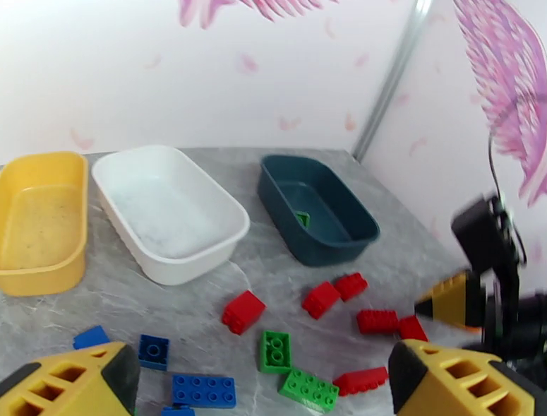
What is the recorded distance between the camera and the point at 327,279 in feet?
1.479

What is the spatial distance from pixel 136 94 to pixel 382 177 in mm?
719

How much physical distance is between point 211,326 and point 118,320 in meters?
0.112

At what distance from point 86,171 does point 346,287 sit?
424 millimetres

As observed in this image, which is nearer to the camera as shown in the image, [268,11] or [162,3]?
[162,3]

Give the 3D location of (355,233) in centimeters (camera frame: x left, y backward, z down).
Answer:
(-15.2, -53.5, 4.6)

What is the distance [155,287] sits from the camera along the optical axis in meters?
0.342

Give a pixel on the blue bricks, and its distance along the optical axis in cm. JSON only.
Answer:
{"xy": [203, 390], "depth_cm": 24.5}

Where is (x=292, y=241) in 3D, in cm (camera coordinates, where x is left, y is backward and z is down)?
(-2.9, -45.6, 5.1)

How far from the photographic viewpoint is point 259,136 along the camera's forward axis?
0.712 metres

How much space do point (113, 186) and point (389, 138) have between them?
0.755m

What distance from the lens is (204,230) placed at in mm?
445

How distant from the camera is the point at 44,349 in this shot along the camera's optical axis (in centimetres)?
21.6

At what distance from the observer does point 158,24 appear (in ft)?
1.370

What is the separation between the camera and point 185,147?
2.046 ft

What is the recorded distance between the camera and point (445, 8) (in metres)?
0.579

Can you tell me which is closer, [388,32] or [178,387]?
[178,387]

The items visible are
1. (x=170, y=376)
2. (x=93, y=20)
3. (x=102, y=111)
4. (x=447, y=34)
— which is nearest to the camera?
(x=170, y=376)
